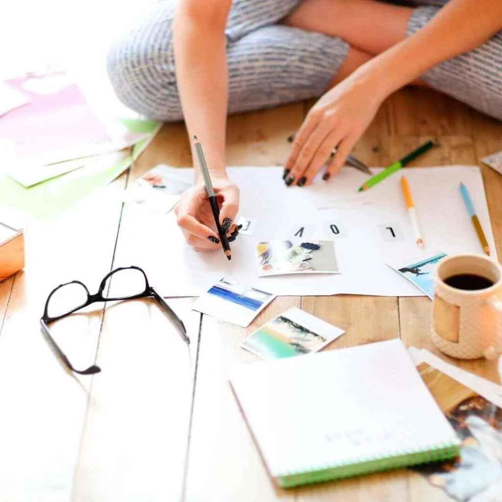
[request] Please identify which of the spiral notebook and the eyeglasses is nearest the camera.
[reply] the spiral notebook
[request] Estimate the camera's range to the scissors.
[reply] 1.45 meters
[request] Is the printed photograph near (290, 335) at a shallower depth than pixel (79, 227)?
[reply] yes
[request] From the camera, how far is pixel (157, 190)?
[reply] 1.42 meters
